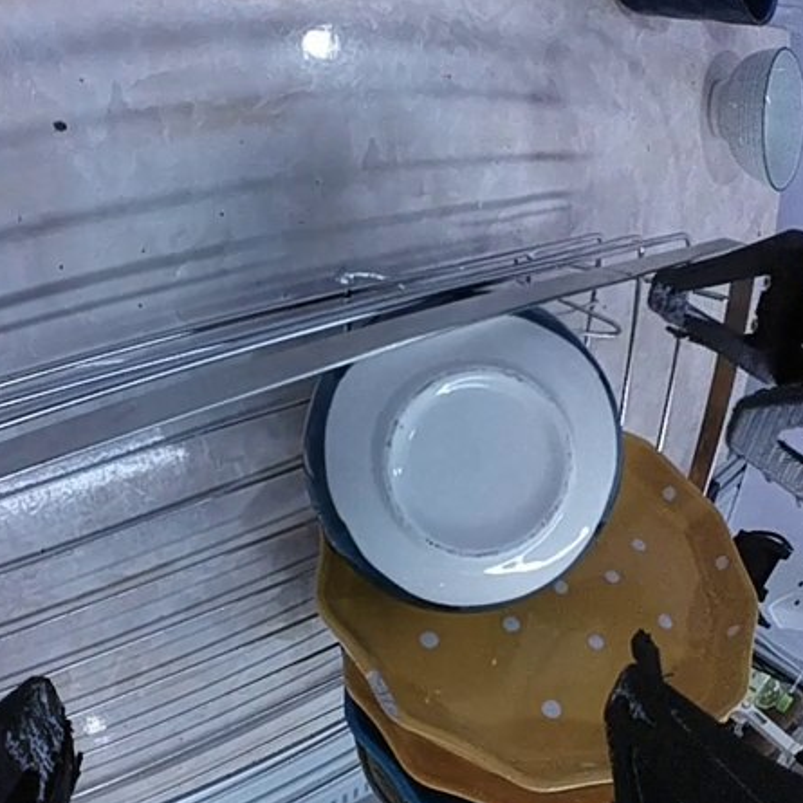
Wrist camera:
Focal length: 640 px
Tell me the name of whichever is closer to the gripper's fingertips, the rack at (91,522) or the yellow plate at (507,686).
The yellow plate
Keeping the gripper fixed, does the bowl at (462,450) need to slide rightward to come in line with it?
No
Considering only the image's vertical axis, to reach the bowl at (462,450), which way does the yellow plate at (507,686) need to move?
Up
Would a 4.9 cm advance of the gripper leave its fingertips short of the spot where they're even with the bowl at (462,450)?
Yes
